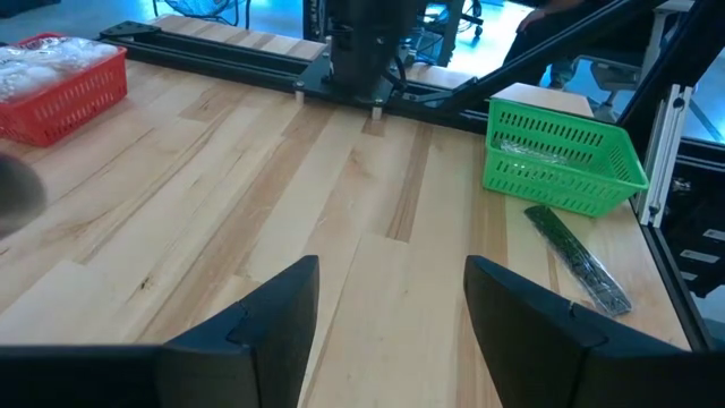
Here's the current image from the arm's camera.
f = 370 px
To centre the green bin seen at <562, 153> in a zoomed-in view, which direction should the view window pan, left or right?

Right

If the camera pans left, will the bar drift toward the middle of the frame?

No

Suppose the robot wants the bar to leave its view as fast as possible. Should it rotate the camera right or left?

Left

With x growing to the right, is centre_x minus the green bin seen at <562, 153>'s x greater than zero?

No

